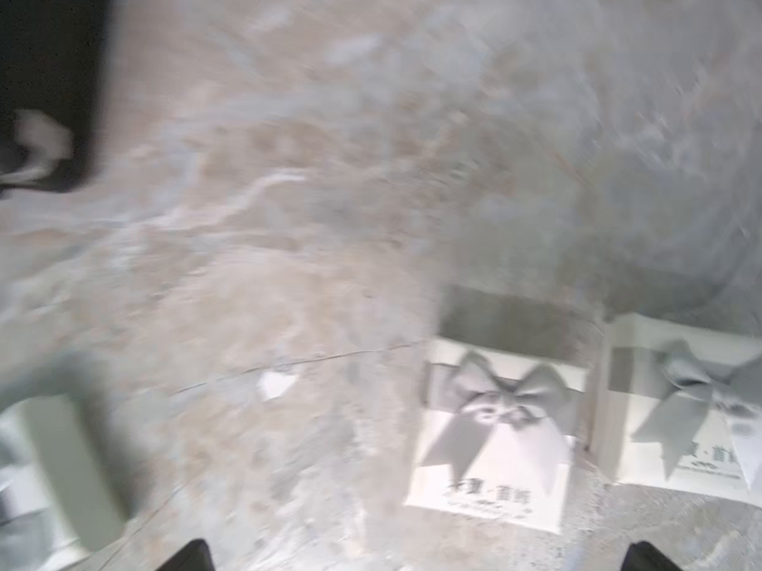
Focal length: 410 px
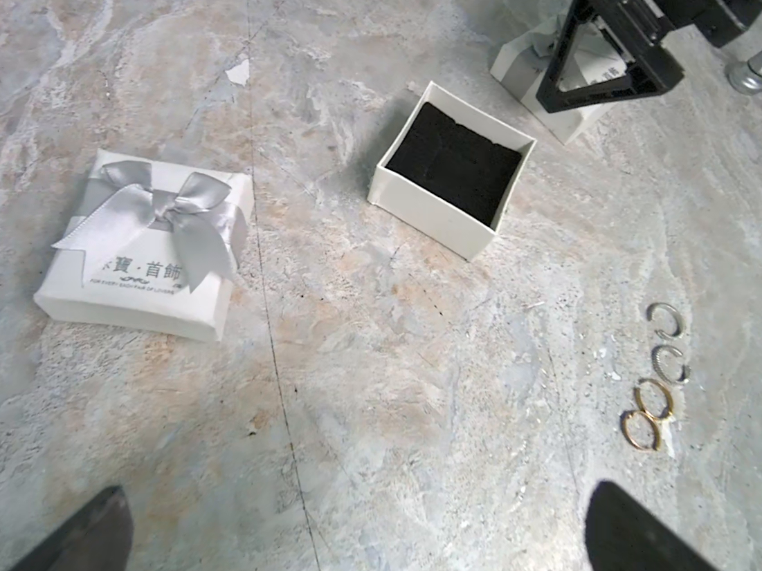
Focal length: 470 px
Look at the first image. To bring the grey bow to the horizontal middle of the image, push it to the left.
